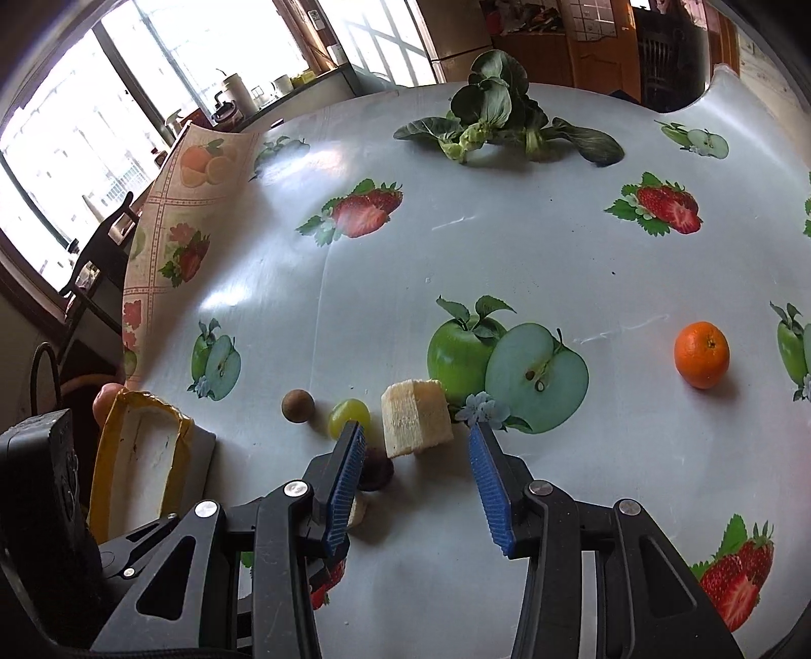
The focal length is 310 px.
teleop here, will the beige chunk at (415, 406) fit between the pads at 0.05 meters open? yes
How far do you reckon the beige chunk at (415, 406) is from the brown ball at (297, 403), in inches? About 3.2 inches.
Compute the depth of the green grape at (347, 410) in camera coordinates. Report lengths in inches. Roughly 6.5 inches from the viewpoint.
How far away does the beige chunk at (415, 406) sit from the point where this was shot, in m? Around 0.143 meters.
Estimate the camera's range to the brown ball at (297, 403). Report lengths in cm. Roughly 18.1 centimeters from the viewpoint.
